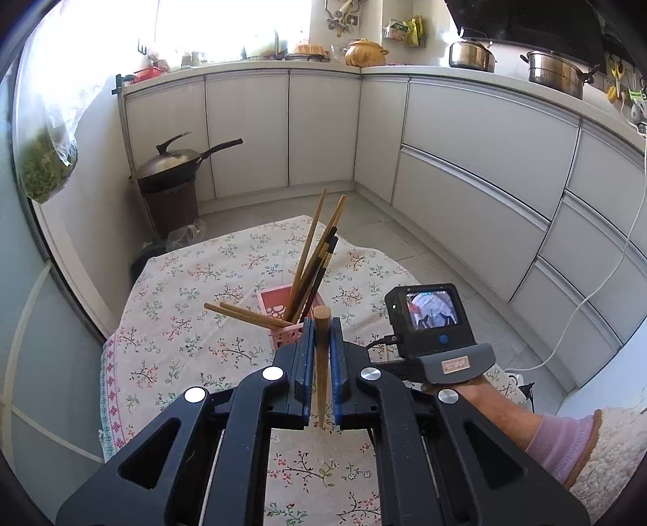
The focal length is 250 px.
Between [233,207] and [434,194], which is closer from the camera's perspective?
[434,194]

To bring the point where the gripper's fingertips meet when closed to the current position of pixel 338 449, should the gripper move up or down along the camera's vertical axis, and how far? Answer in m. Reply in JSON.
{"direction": "down", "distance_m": 0.190}

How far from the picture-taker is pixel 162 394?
0.889 feet

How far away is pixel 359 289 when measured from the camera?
1.539 feet

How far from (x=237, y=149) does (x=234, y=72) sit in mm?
395

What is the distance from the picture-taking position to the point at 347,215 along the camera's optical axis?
1.276m

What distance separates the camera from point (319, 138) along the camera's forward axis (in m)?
1.216

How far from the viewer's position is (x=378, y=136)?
3.683ft

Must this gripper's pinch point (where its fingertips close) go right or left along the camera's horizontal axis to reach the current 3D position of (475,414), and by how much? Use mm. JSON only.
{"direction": "right", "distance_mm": 44}

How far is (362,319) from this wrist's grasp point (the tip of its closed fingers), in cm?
28.9

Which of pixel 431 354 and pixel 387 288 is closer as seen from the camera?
pixel 431 354

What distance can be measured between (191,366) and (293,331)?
190 mm

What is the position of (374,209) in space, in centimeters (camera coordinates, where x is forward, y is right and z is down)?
(134.3, 28.2, -30.5)

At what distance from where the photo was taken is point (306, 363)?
0.276 feet

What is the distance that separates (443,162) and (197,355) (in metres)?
0.961

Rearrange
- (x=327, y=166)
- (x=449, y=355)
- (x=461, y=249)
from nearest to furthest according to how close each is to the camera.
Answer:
(x=449, y=355), (x=461, y=249), (x=327, y=166)

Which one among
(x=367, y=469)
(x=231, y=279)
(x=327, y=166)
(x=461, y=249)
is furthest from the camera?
(x=327, y=166)

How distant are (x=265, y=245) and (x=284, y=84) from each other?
3.014 feet

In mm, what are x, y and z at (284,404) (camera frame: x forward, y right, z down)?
(66, -12, 42)

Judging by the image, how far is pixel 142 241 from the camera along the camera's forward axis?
933mm

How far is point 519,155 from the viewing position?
0.510 m

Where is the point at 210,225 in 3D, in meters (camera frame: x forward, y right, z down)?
(1.142, -0.563, -0.195)

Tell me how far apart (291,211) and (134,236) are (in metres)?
0.797

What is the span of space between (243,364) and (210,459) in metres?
0.307

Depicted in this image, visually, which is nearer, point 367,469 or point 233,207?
point 367,469

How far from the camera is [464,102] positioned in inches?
24.29

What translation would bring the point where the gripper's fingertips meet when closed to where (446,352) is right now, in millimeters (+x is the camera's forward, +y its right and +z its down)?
(53, 104, 39)
